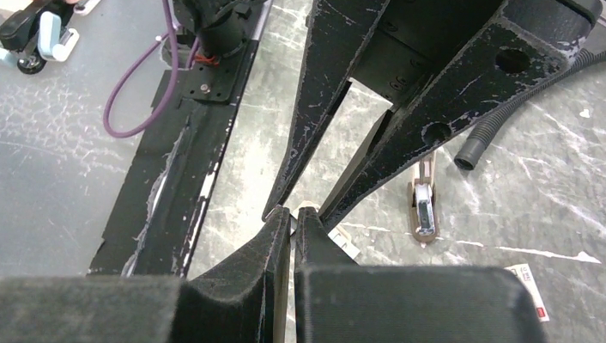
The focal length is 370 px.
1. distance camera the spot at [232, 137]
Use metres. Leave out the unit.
0.495
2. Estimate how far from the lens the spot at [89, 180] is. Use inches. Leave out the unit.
19.4
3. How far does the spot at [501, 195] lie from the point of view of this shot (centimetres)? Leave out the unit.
41.4
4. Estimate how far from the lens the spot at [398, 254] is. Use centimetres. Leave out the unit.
40.4
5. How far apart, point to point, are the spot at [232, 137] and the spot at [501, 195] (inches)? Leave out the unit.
13.2
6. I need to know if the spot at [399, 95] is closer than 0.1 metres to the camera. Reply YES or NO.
NO
